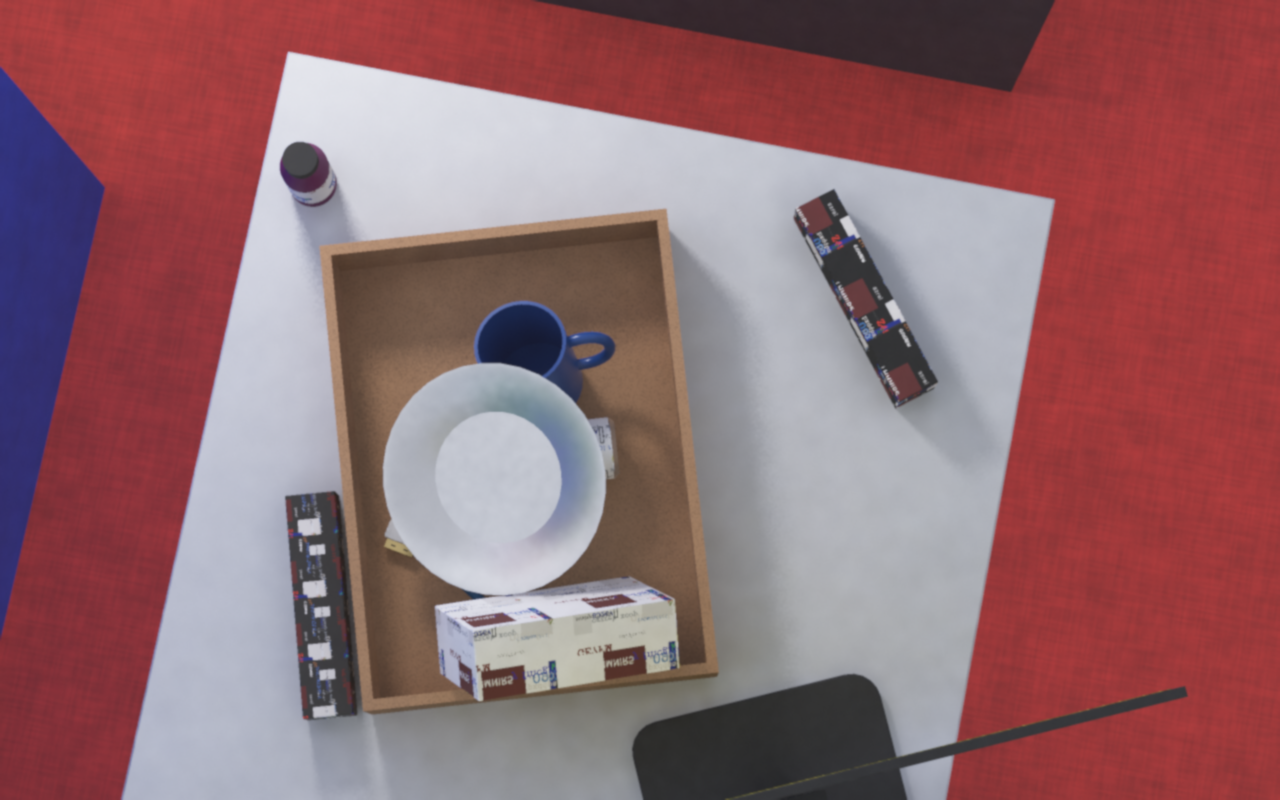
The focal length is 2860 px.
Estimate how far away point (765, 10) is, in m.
3.334
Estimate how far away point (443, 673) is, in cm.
241.0
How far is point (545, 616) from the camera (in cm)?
234.4
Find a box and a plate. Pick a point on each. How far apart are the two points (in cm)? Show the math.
Box: at (321, 606), depth: about 245.2 cm
Plate: at (494, 479), depth: about 242.9 cm
Gap in the image plane: about 18.5 cm
Depth gap = 245.2 - 242.9 = 2.3 cm
Straight-line distance = sqrt(gap in the image plane^2 + depth gap^2) = sqrt(18.5^2 + 2.3^2) = 18.6 cm
